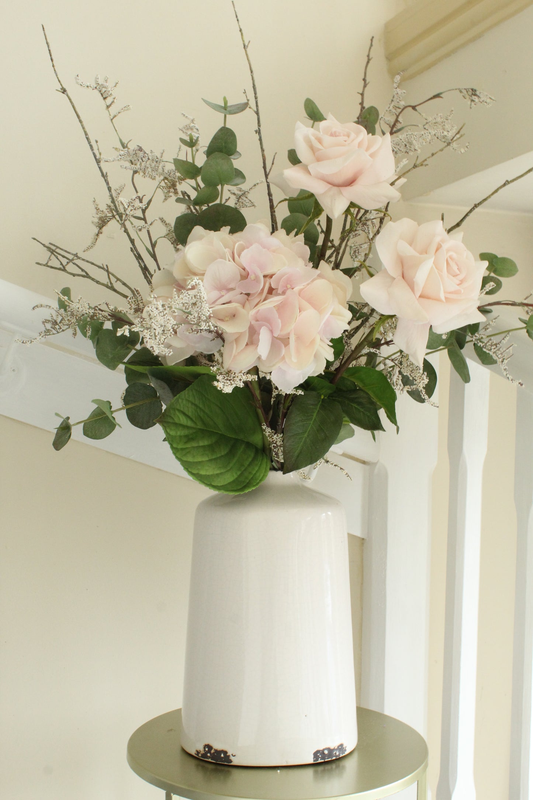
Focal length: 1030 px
From one end to the other, the white ceramic vase located at 270,630 is roughly 0.274 m.
Width-wise, the white ceramic vase located at 270,630 comes in at 0.150 m.
The estimated width of the pink hydrangea bloom located at 260,302 is 0.151 m.
The pale pink rose located at 424,283 appears at a camera distance of 0.871 m.
The breadth of the pale pink rose located at 424,283 is about 0.105 m.
